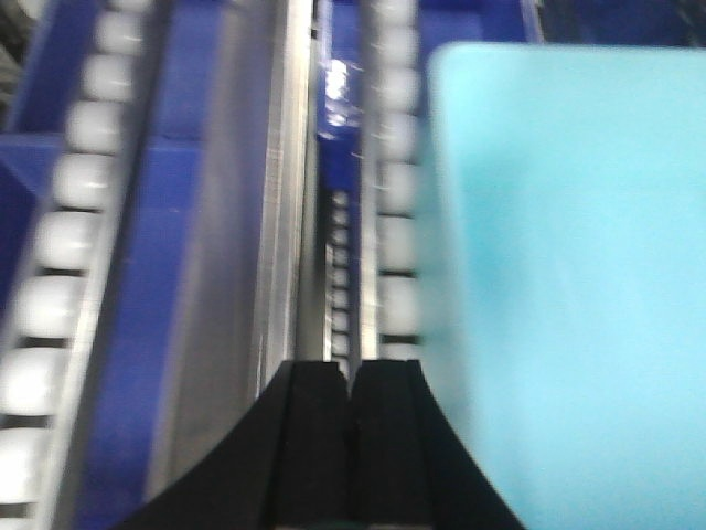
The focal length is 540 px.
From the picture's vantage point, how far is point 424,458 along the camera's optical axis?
0.276 ft

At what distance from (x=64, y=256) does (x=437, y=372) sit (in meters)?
0.183

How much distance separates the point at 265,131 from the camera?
0.289 meters

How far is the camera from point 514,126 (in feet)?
0.868

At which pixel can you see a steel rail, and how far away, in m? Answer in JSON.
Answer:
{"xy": [265, 222], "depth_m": 0.283}

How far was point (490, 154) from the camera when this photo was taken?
284 millimetres

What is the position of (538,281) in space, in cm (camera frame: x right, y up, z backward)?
(10.0, -2.0, -27.7)

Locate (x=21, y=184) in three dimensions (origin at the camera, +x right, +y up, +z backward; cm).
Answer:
(-43.4, 7.6, -74.7)

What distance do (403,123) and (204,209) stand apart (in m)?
0.128

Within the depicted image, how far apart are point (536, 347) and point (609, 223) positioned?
0.271ft

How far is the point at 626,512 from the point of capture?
241 millimetres

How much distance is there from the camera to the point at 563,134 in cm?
26.8

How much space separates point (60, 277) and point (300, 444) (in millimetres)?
216

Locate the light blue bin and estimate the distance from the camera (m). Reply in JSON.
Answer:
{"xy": [574, 276], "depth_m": 0.280}

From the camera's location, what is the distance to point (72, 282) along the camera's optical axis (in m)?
0.267

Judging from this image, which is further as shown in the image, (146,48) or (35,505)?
(146,48)

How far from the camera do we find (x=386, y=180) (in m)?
0.299

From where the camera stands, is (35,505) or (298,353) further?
(298,353)

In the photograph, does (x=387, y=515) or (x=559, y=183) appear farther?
(x=559, y=183)
